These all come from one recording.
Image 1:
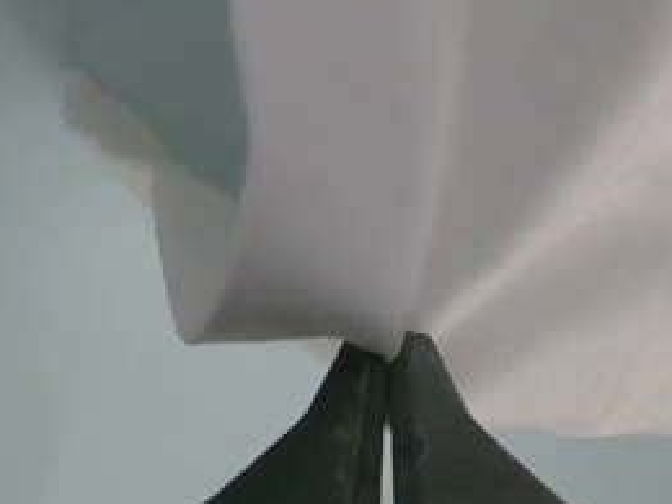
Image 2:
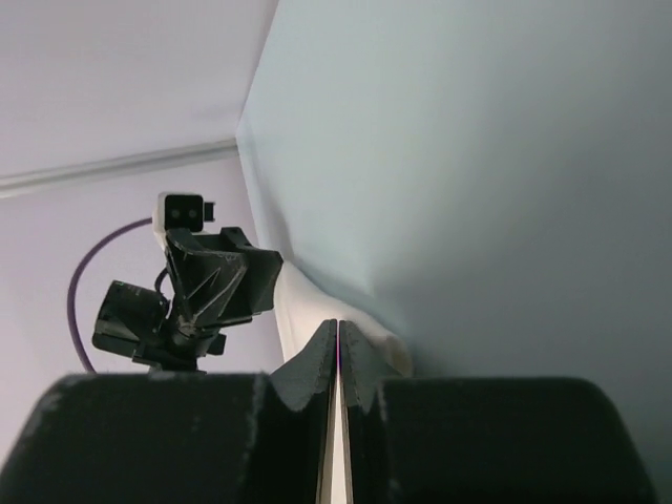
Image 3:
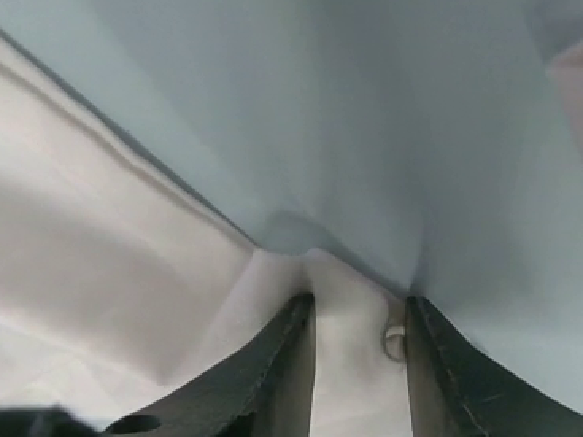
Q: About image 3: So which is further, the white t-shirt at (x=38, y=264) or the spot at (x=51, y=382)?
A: the spot at (x=51, y=382)
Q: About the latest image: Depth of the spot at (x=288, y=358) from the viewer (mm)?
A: roughly 114 mm
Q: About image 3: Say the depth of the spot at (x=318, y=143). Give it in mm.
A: roughly 131 mm
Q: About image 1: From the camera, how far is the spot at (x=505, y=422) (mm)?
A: roughly 227 mm
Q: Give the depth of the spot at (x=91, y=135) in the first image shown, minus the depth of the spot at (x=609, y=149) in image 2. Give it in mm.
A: 142 mm
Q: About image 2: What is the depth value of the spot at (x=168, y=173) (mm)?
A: roughly 746 mm
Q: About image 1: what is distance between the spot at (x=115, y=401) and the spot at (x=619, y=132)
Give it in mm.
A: roughly 130 mm
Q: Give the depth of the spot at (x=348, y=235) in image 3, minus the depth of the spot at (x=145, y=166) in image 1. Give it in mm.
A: -63 mm
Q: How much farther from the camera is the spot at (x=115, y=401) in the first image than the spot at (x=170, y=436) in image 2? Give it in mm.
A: 204 mm
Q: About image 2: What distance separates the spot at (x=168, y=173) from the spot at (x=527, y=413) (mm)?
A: roughly 799 mm
